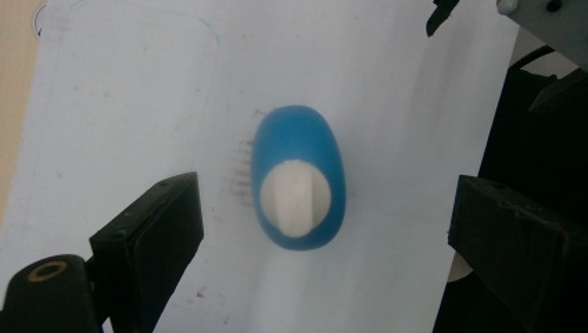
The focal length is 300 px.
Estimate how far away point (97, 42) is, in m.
0.334
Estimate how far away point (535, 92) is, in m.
0.417
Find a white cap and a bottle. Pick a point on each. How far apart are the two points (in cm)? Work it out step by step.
White cap: pixel (296, 194), depth ≈ 13.1 cm
Bottle: pixel (301, 175), depth ≈ 13.4 cm
Offset in the image plane ≈ 0.9 cm
Depth offset = 13.4 − 13.1 = 0.3 cm
Total distance = √(offset in the image plane² + depth offset²) = √(0.9² + 0.3²) = 0.9 cm
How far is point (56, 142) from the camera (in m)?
0.342
